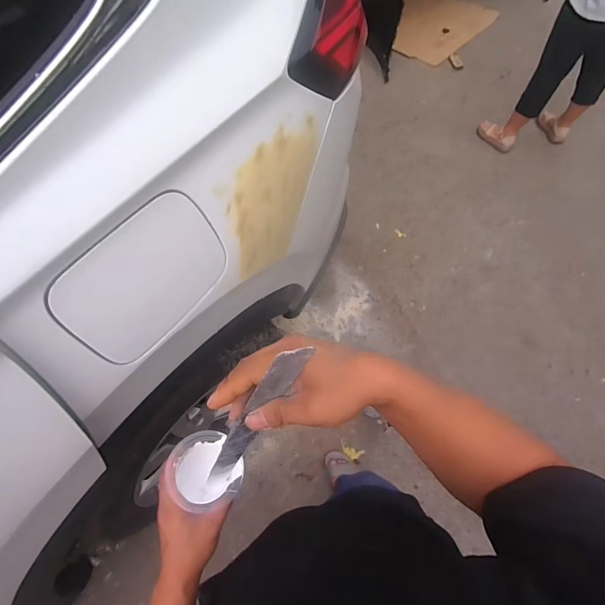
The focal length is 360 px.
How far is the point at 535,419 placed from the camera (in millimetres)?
1341

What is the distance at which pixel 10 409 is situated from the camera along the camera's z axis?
38.0cm

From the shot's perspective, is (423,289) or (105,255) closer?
(105,255)

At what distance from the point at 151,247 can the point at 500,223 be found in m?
1.859

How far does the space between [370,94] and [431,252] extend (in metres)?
1.285

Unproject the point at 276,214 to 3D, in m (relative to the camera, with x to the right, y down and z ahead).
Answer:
(-0.046, -0.155, 0.636)

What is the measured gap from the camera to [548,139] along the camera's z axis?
217.6 cm

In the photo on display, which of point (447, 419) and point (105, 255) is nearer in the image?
point (447, 419)

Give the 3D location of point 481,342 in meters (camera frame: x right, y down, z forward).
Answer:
(0.775, 0.174, 1.557)

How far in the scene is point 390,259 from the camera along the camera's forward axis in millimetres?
1732

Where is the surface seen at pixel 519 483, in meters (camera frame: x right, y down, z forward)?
(0.184, 0.153, 0.305)

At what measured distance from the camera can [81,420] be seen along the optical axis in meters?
0.470

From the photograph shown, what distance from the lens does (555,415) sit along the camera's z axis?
4.590 feet

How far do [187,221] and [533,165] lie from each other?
219.6 cm

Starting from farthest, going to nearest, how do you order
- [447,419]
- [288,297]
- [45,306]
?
[288,297] > [45,306] > [447,419]

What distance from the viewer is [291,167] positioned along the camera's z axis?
2.082ft

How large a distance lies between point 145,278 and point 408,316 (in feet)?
4.267

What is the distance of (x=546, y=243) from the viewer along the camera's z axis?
1.816 metres

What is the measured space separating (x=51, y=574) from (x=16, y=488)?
33.3 centimetres

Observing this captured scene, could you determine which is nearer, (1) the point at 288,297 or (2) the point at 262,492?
(1) the point at 288,297

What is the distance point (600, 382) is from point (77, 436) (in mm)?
1861

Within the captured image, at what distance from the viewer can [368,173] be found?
2010mm

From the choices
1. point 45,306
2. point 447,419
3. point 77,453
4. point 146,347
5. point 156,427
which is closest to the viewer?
point 447,419
